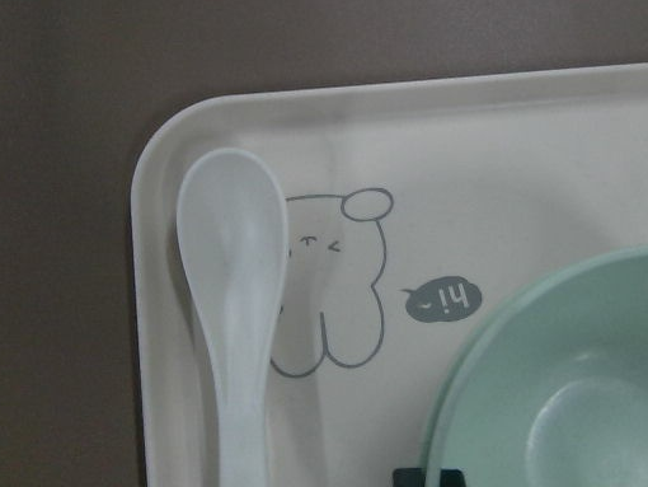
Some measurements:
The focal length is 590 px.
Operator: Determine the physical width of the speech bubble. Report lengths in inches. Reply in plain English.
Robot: 0.6 inches or so.
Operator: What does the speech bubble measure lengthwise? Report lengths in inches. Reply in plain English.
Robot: It comes to about 1.1 inches.
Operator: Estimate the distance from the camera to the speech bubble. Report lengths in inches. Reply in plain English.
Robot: Roughly 8.5 inches.
